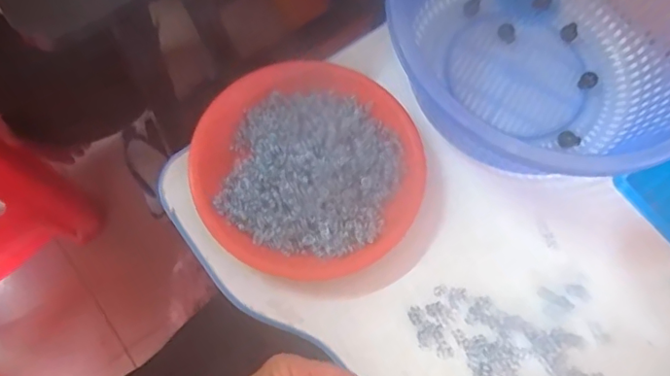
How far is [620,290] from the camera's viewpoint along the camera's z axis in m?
0.472

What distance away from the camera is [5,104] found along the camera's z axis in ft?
2.005

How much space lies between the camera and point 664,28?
0.514 m

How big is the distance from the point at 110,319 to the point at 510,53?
88.0cm

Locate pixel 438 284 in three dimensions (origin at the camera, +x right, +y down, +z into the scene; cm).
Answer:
(8.6, 8.1, 46.4)

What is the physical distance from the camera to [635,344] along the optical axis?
46.0 cm

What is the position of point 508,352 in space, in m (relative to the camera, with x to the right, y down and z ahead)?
(0.139, 0.133, 0.448)

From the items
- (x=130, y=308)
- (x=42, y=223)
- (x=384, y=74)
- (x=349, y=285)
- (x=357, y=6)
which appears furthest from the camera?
(x=130, y=308)

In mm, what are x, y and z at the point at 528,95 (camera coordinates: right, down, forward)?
(185, -88, 538)

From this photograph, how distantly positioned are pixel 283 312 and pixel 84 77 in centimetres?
37.2

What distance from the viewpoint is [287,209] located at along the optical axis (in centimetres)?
45.4

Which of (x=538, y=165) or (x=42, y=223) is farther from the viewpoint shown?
(x=42, y=223)

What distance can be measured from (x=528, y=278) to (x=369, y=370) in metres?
0.157

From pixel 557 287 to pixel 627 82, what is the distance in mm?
217

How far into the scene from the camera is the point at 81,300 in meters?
1.051

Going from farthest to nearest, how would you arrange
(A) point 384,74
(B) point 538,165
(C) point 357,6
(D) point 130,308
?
(D) point 130,308 > (C) point 357,6 > (A) point 384,74 > (B) point 538,165

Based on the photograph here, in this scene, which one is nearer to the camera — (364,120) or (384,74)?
(364,120)

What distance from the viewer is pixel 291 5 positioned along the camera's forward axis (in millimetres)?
686

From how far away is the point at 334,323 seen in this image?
44.8cm

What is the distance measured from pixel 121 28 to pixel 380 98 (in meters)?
0.300

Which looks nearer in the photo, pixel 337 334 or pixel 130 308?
pixel 337 334

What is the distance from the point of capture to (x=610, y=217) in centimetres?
49.8

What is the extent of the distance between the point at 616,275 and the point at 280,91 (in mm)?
331
